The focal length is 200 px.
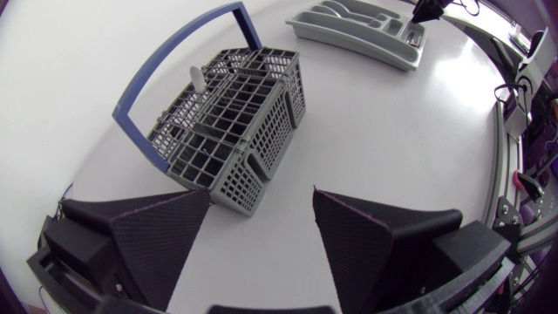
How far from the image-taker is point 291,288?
0.659ft

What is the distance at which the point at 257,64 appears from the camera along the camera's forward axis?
0.854ft

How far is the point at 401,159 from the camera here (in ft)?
0.843

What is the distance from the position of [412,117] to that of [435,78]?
16.5cm

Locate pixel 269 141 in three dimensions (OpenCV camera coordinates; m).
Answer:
(-0.001, -0.001, 0.253)

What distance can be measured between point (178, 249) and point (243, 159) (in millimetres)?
141

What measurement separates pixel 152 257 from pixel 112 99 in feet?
2.186

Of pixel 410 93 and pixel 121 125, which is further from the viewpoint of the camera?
pixel 410 93

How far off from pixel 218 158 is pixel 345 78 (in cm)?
31.3

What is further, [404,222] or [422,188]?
[422,188]

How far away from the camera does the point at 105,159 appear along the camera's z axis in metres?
0.439

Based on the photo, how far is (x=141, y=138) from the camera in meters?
0.155

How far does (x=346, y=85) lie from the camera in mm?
362

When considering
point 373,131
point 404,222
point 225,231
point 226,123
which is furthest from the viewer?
point 373,131

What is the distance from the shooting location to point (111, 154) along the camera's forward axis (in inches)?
17.32

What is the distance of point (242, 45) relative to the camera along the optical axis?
54.8 centimetres

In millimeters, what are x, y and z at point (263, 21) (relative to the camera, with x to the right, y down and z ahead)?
(-26, -445, 632)
